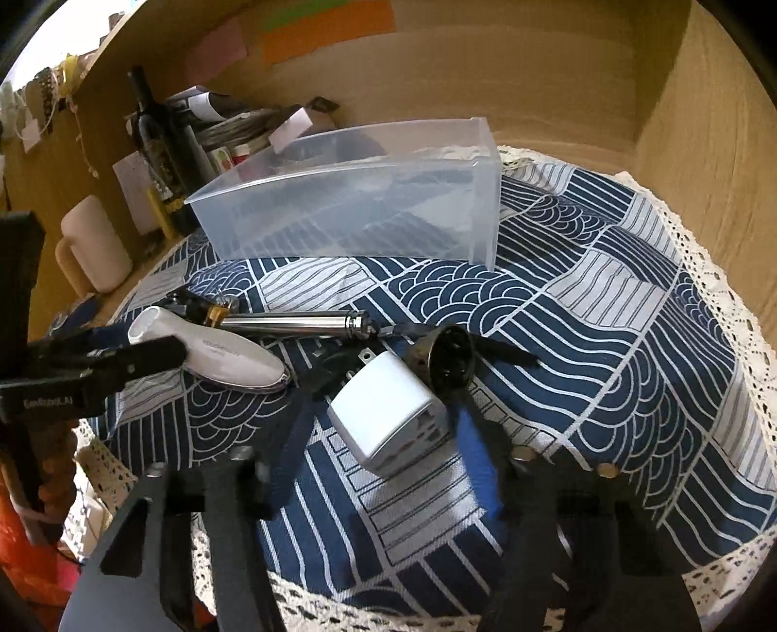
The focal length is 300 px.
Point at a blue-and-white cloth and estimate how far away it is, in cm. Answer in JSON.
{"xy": [607, 340], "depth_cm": 12.7}
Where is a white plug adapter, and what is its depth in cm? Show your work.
Location: (389, 412)
Edges: (350, 452), (425, 384)
Apparent size = sqrt((425 - 350)^2 + (452 - 384)^2) = 101 px
True size: about 3.6 cm
Depth = focal length * true size / apparent size = 300 * 3.6 / 101 = 10.7 cm
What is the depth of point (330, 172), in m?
0.168
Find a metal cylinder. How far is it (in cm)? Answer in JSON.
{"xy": [295, 324], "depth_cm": 16.5}
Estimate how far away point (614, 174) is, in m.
0.281
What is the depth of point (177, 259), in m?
0.303
